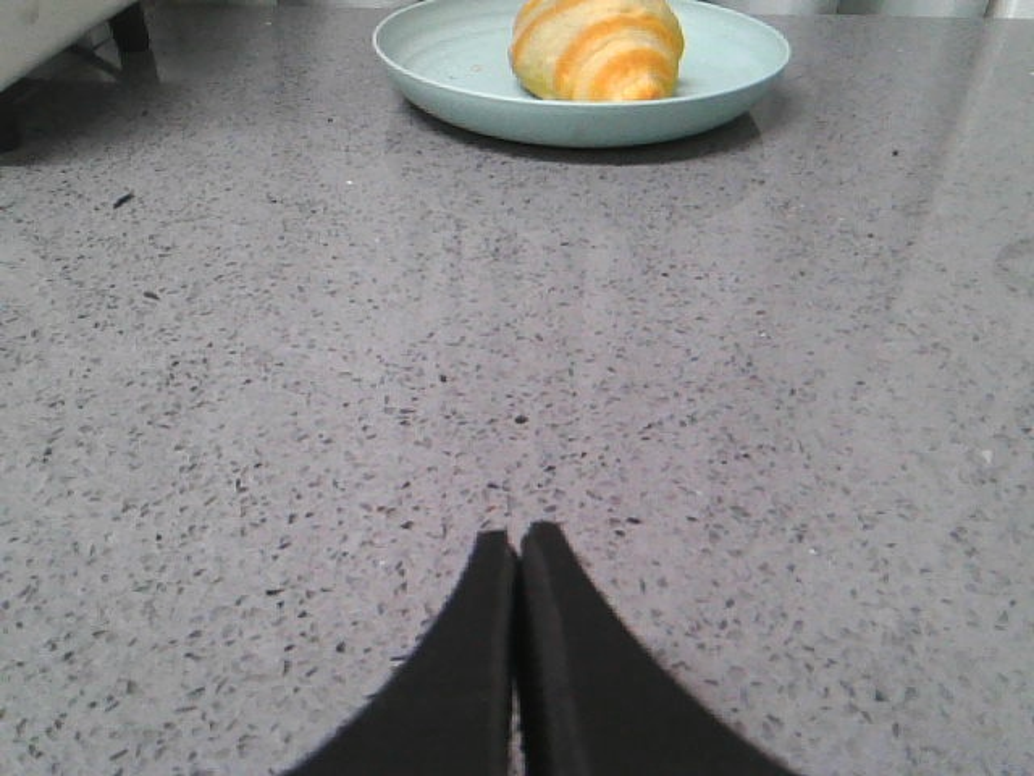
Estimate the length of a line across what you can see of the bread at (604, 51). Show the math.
Physical size ≈ 8.1 cm
Opposite edges: (509, 51), (682, 51)
Size in the image = 682 − 509 = 173 px
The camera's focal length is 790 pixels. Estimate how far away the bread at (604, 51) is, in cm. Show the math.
Depth = focal length × physical size / size in the image = 790 × 8.1 / 173 = 37.0 cm
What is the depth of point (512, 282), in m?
0.262
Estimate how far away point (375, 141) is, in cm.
35.5
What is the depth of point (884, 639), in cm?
15.8
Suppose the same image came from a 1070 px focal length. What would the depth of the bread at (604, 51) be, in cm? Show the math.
Depth = focal length × physical size / size in the image = 1070 × 8.1 / 173 = 50.1 cm
